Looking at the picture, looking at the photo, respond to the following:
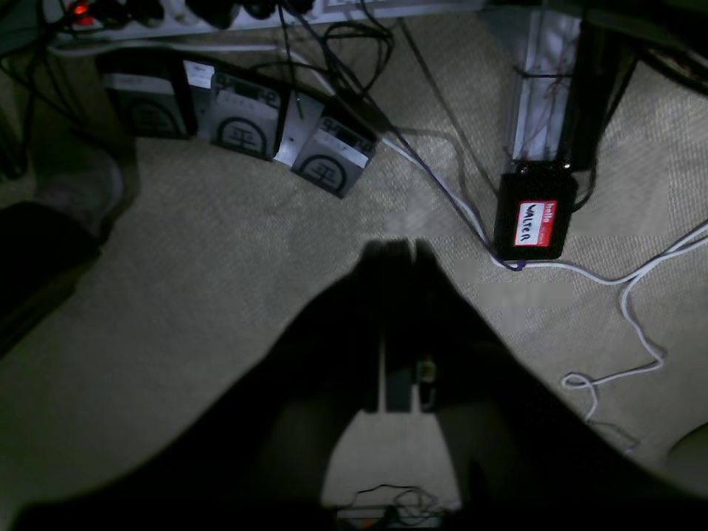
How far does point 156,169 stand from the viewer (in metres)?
0.71

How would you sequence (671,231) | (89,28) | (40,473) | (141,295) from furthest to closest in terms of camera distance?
(40,473)
(141,295)
(671,231)
(89,28)

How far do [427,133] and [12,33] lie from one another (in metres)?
0.53

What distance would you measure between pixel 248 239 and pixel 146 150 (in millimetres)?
217

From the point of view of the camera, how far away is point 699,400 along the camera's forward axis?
92.4 centimetres

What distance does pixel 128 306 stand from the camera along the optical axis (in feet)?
3.09

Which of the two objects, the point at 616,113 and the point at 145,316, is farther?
the point at 145,316

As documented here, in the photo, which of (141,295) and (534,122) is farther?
(141,295)

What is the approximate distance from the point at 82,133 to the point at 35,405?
3.323 feet

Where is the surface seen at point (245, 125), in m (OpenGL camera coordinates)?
(-0.151, 0.199, -0.586)

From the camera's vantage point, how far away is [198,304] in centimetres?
90.9

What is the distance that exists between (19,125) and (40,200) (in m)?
0.12

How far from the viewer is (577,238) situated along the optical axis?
696 mm

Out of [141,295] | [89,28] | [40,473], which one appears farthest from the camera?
[40,473]

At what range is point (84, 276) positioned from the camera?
0.90 meters

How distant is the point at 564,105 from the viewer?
48.7cm

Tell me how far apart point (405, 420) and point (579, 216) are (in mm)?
684

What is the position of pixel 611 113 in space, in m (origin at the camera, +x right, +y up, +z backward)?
(0.384, 0.227, -0.564)

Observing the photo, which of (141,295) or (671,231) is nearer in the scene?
(671,231)

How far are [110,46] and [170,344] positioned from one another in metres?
0.68

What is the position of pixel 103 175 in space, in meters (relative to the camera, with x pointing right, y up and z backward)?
(-0.392, 0.141, -0.672)

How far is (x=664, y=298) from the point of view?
0.75 metres

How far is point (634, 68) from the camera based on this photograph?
0.53m
